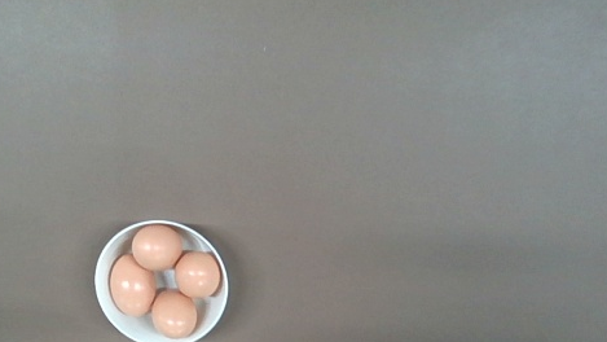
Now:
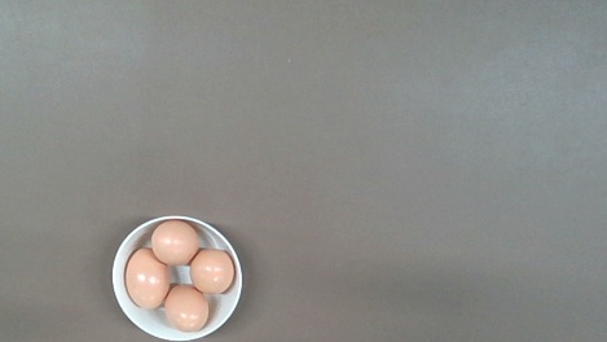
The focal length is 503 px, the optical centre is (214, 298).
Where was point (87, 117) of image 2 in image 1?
[60, 122]
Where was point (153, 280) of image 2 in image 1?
[138, 287]
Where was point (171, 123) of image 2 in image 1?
[146, 123]
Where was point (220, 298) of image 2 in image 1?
[210, 301]
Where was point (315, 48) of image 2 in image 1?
[291, 33]
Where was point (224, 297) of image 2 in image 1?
[213, 300]
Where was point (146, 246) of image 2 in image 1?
[129, 252]
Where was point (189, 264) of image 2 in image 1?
[174, 269]
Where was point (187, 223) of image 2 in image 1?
[167, 227]
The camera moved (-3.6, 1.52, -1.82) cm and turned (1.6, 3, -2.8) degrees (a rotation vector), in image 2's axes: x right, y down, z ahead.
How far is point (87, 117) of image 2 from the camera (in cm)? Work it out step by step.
Same point in image 1: (60, 122)
Lens distortion: small
Corrected for the turn = (60, 122) rotated by (-1.6, -3, 2.8) degrees = (41, 127)
Parallax in x = 41 - 87 = -46 px
Pixels from centre = 41 - 214 = -173 px
Depth = (focal length · move right - pixels from centre · move ahead) / parallax = (503 · (-3.6) - (-173) · (-1.82)) / (-46) = (-1810.8 - 314.86) / (-46) = -2125.66 / (-46) = 46.2 cm
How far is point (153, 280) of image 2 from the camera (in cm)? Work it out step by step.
Same point in image 1: (138, 287)
Lens distortion: small
Corrected for the turn = (138, 287) rotated by (-1.6, -3, 2.8) degrees = (111, 297)
Parallax in x = 111 - 153 = -42 px
Pixels from centre = 111 - 214 = -103 px
Depth = (focal length · move right - pixels from centre · move ahead) / parallax = (503 · (-3.6) - (-103) · (-1.82)) / (-42) = (-1810.8 - 187.46) / (-42) = -1998.26 / (-42) = 47.6 cm
